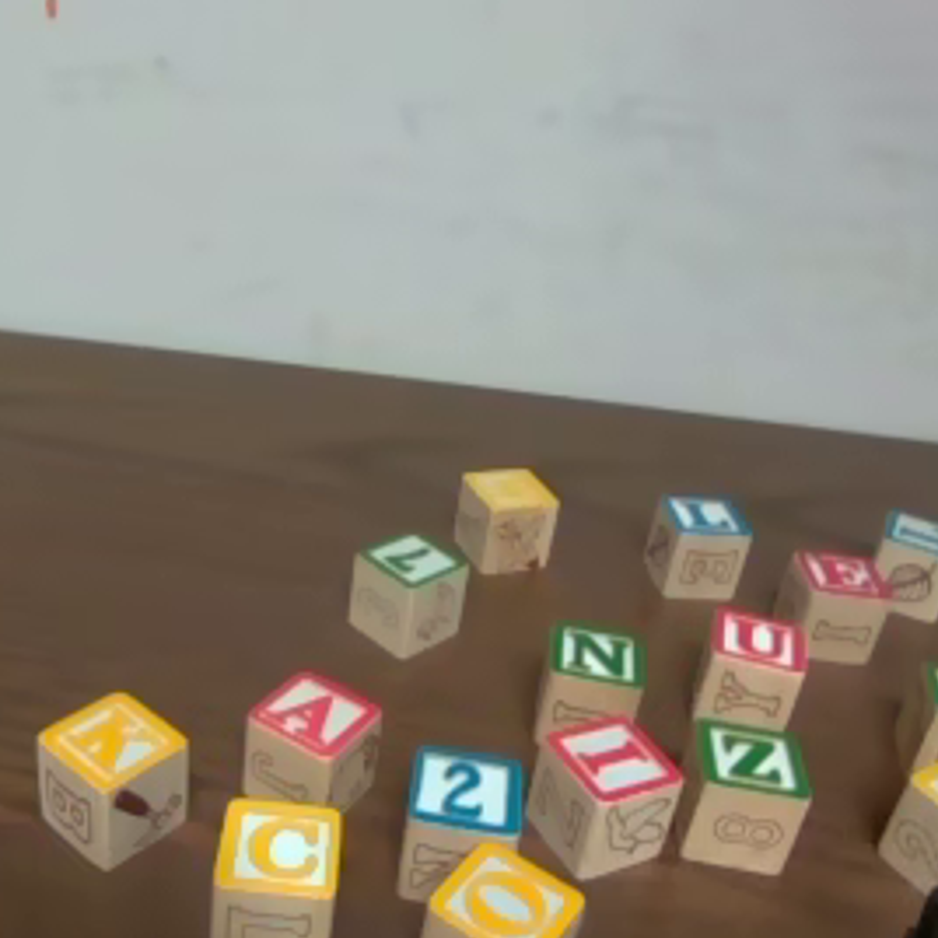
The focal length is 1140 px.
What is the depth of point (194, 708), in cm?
36.9
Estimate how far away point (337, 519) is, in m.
0.480
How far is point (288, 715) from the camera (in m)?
0.323
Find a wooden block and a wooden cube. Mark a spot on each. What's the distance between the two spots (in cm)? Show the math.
Wooden block: at (281, 834), depth ≈ 28.5 cm
Wooden cube: at (607, 778), depth ≈ 31.3 cm
Difference across the image ≈ 8.8 cm
Depth difference = 31.3 − 28.5 = 2.8 cm
Distance = √(difference across the image² + depth difference²) = √(8.8² + 2.8²) = 9.2 cm
